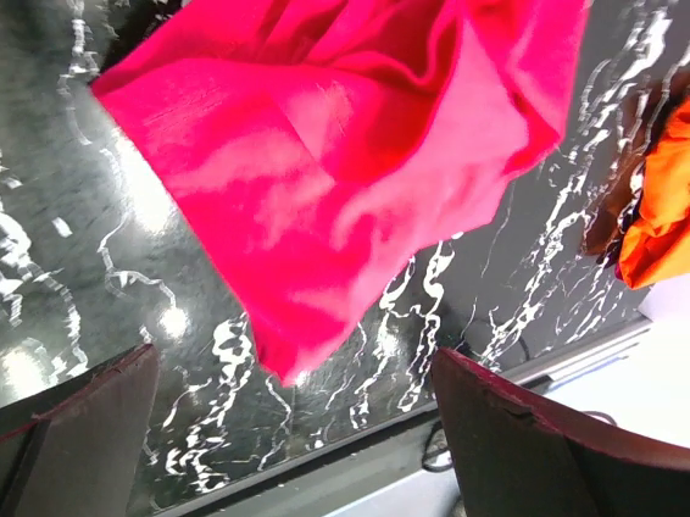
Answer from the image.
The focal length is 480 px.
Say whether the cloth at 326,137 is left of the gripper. no
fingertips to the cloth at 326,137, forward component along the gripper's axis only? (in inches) 3.5 inches
